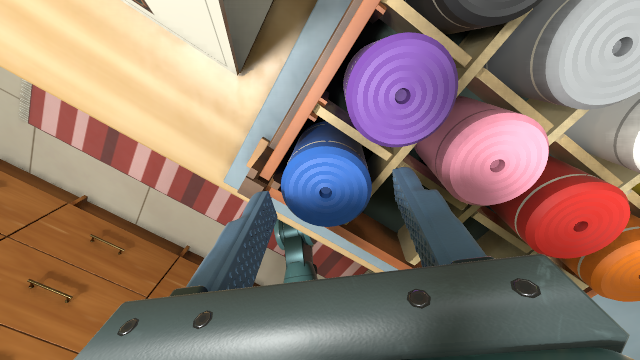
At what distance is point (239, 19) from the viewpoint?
0.654ft

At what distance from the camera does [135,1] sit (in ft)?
0.598

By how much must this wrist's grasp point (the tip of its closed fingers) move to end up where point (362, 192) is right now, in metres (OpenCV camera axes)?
(0.019, -0.001, 0.003)

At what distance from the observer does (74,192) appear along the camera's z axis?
1.260 metres

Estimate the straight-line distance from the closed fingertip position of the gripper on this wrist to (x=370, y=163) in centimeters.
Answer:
7.2

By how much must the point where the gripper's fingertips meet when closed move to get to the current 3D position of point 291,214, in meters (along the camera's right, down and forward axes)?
(-0.037, 0.028, 0.116)

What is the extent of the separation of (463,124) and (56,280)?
136.8cm

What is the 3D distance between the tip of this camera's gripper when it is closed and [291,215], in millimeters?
126

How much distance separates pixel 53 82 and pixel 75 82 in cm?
2.1

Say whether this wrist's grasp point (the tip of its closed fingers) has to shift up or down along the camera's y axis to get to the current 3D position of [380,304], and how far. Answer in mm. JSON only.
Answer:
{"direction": "down", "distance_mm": 18}

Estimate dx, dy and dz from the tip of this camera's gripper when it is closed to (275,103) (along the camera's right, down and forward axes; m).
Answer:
(-0.045, -0.074, 0.067)

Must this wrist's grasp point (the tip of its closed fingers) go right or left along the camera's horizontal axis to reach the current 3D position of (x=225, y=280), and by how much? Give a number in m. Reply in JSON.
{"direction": "left", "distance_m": 0.041}

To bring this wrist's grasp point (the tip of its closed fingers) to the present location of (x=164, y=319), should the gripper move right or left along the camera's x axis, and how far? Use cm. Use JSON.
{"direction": "left", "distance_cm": 4.6}

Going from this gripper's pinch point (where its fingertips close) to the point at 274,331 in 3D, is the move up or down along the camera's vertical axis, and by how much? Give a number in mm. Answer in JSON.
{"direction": "down", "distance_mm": 24}

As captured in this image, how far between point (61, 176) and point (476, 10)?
5.638ft

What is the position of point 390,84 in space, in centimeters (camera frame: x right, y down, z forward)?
(3.5, -4.8, 12.8)

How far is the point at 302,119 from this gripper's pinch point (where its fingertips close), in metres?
0.053

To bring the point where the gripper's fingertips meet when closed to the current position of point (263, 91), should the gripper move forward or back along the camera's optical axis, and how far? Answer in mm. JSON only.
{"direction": "forward", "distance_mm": 72}

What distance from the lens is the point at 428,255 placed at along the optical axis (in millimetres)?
87

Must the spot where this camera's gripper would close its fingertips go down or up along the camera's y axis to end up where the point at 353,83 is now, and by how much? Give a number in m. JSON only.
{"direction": "up", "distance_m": 0.057}
